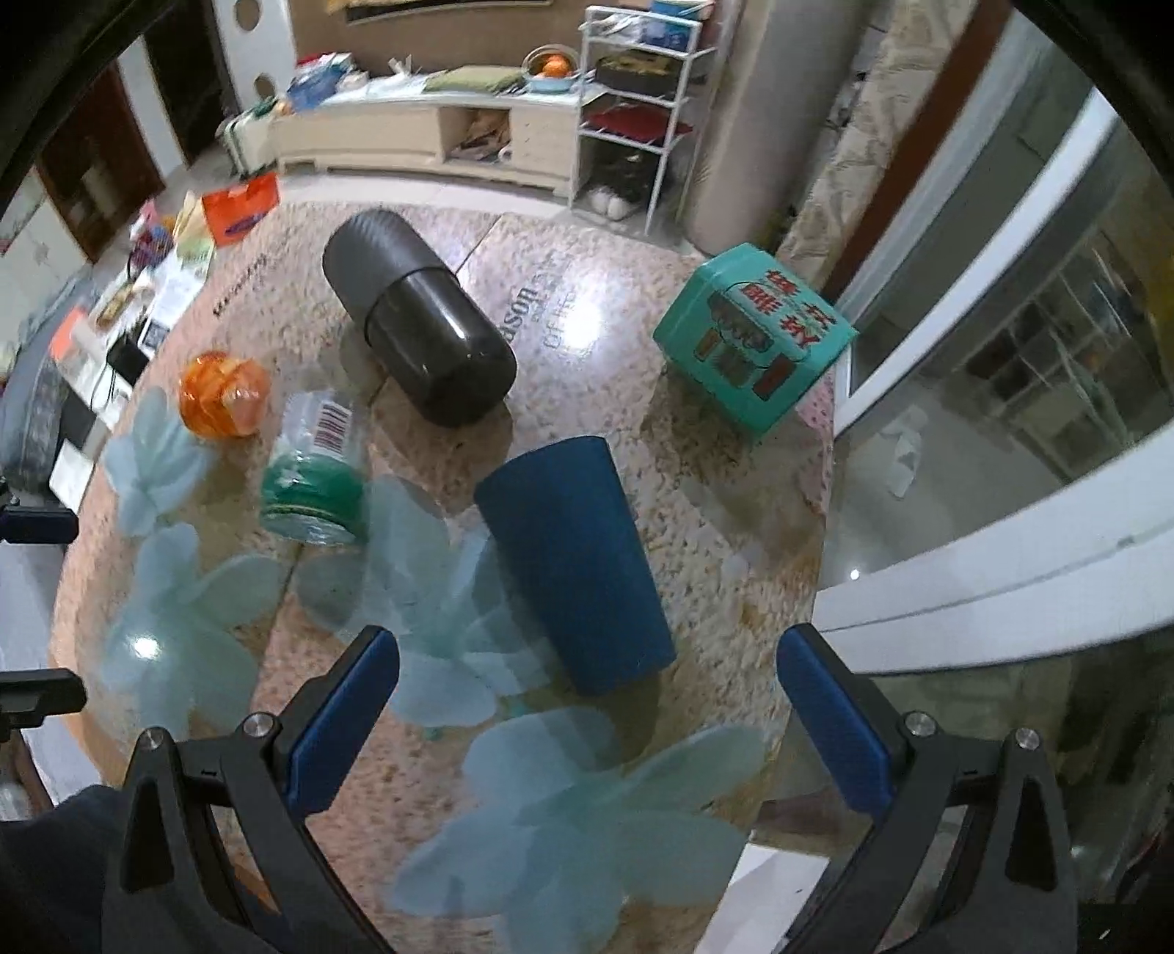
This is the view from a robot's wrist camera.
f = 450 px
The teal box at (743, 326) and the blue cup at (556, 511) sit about 14 cm from each other.
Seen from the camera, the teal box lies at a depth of 22 cm.
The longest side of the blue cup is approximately 11 cm.
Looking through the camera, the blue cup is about 20 cm away.
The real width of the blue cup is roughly 6 cm.
